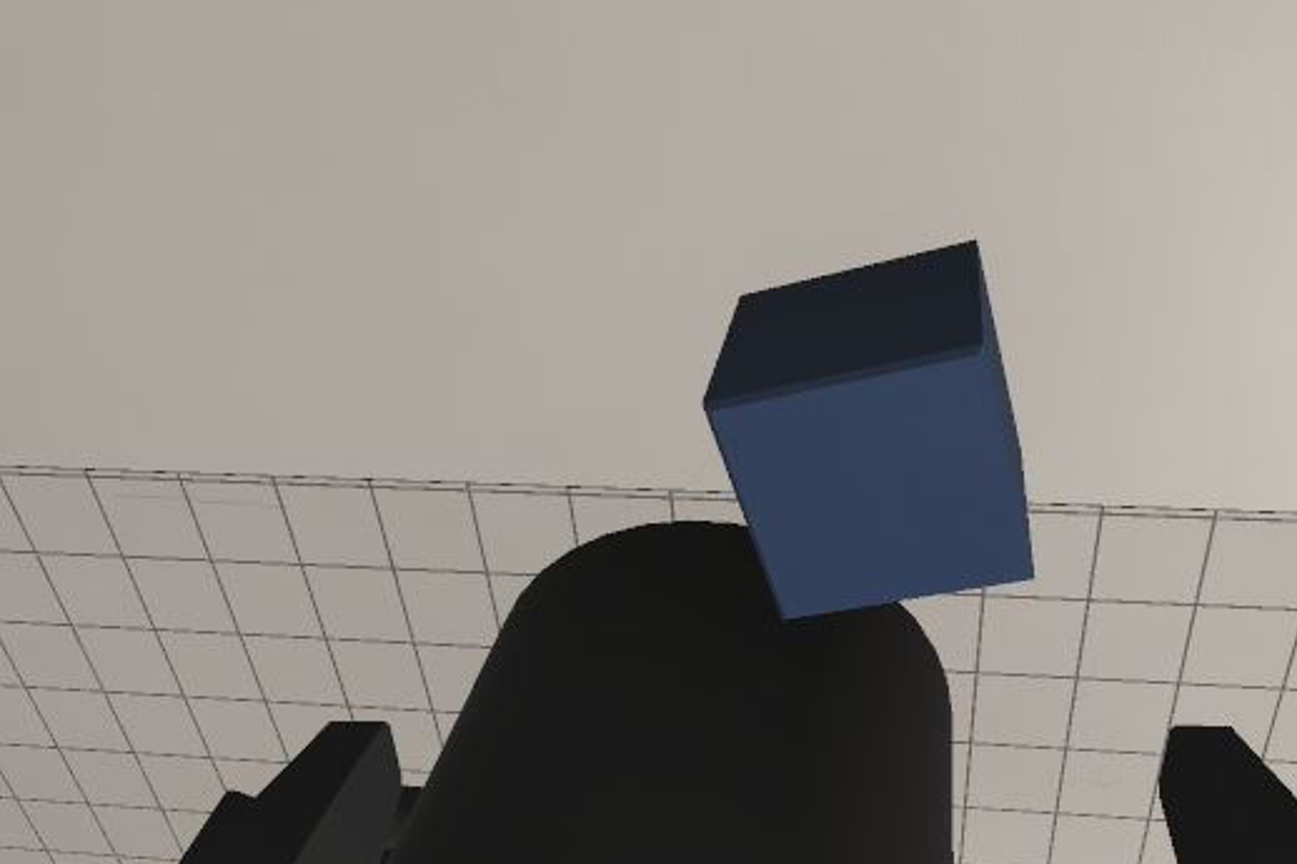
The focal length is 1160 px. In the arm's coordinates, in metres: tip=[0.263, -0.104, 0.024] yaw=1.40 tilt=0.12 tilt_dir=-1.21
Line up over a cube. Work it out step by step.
Cube: pixel (872, 434)
Where the gripper would land: (817, 514)
Gap right in the image ≈ 0.006 m
Gap up in the image ≈ 0.011 m
Image right, in the arm's axes = (cos(yaw), sin(yaw)) = (cos(1.40), sin(1.40)) = (0.170, 0.985)
Image up, in the arm's axes = (-sin(yaw), cos(yaw)) = (-0.985, 0.170)
Move = gap right × image right + gap up × image up = 0.006 × (0.170, 0.985) + 0.011 × (-0.985, 0.170) = (-0.010, 0.008) m
New position = tip + move = (0.263, -0.104) + (-0.010, 0.008) = (0.253, -0.096) m
Length of the move = √((-0.010)² + 0.008²) = 0.013 m
Lined up already (within 0.02 m)? 0.013 < 0.02, so yes
